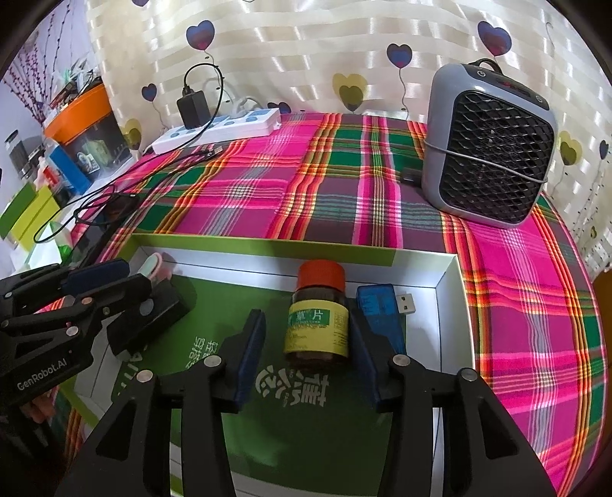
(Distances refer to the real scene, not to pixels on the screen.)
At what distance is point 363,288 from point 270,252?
5.8 centimetres

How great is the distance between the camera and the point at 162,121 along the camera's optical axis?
0.42m

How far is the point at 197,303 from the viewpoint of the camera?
0.15 m

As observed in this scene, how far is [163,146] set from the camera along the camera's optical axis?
35.1 centimetres

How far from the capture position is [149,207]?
24.0cm

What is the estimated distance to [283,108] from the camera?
1.242 ft

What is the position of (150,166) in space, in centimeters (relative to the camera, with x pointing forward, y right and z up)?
(33.7, -27.7, 16.2)

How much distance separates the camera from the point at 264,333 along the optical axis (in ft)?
0.37

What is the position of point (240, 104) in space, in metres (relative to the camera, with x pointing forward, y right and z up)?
(0.332, -0.108, 0.259)

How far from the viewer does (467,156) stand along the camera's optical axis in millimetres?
128

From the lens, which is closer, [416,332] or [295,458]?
[295,458]

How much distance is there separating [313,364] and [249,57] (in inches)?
17.80

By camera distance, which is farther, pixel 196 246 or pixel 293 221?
pixel 293 221

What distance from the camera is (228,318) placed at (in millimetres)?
141

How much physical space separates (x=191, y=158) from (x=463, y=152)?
354 millimetres

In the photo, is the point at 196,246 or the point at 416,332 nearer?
the point at 416,332

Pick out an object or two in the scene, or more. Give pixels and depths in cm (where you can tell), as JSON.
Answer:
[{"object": "blue box", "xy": [57, 164]}, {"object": "grey fan heater", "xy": [490, 153], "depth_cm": 11.8}, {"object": "brown bottle", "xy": [318, 321], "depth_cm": 10.3}, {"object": "blue USB stick", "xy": [383, 310], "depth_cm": 11.8}]

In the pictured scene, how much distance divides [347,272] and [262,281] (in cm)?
5.6
